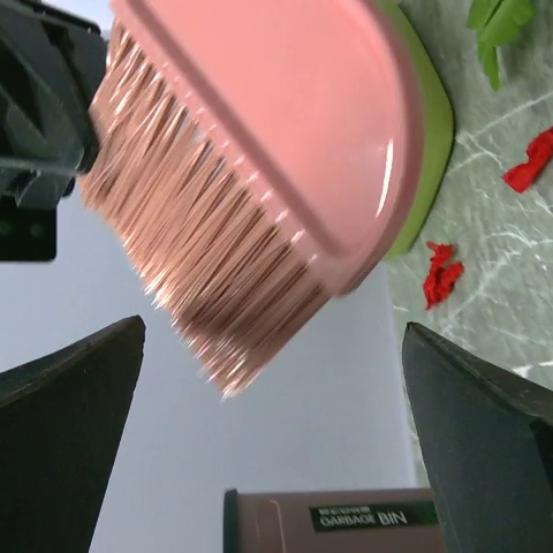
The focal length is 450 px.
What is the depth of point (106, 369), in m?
0.12
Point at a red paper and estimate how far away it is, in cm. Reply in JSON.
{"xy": [438, 285], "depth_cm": 48.9}
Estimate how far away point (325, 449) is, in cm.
63.8
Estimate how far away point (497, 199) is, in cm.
39.4
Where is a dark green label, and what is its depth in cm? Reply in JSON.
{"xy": [413, 513], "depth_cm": 35.1}
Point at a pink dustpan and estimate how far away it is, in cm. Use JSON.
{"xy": [303, 86], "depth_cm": 10.8}
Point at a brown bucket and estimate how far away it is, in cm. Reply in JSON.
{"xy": [392, 521], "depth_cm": 34.1}
